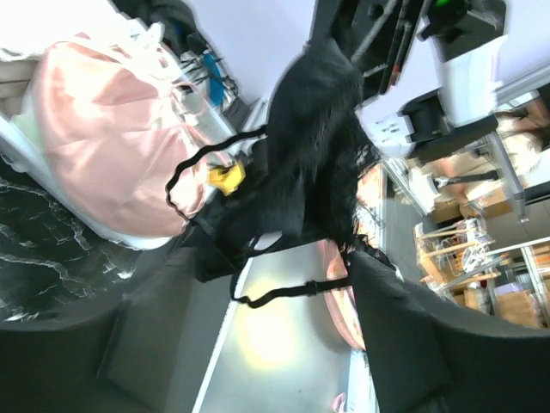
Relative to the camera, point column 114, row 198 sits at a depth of 311 mm.
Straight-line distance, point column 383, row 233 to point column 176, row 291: 1052 mm.
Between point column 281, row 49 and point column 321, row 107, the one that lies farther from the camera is point column 281, row 49.
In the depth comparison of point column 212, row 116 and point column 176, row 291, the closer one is point column 176, row 291.
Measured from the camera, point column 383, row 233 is 1098 mm away.
